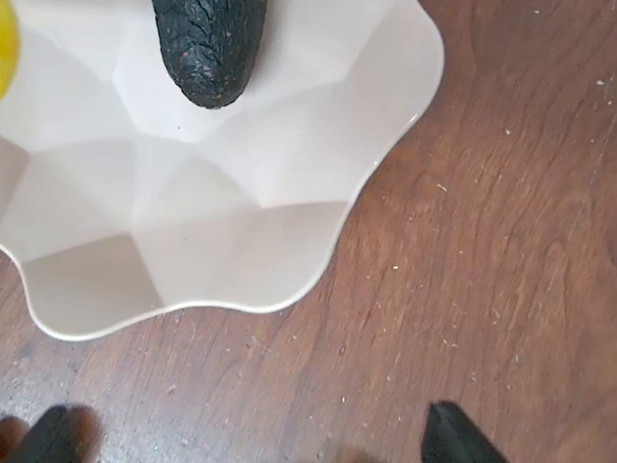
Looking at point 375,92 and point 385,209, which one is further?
point 385,209

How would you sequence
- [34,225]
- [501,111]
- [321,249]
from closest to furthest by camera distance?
[321,249] → [34,225] → [501,111]

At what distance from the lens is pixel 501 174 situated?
26.8 cm

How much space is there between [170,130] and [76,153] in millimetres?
50

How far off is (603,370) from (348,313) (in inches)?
4.46

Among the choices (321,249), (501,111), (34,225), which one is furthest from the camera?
(501,111)

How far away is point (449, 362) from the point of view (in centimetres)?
27.1

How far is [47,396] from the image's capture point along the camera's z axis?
290 mm

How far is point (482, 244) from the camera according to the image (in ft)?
0.882

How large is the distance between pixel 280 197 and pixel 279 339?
2.79 inches

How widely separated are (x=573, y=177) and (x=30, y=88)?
0.276 meters

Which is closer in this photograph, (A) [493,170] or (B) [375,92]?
(B) [375,92]

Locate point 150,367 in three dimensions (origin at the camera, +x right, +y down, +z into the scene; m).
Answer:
(-0.083, 0.064, 0.284)

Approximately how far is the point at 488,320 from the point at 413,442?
63 mm

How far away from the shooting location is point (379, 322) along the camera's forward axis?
27.3 cm

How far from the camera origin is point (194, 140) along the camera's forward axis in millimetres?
274

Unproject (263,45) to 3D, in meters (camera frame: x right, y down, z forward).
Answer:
(-0.024, -0.091, 0.266)

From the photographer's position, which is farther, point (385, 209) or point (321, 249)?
point (385, 209)

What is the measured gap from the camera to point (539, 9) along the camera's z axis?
265 mm

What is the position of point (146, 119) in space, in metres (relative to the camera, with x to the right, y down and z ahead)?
(-0.089, -0.057, 0.278)

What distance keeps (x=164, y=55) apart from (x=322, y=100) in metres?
0.077

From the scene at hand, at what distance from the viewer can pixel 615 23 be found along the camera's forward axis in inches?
10.34

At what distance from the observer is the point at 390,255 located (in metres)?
0.272
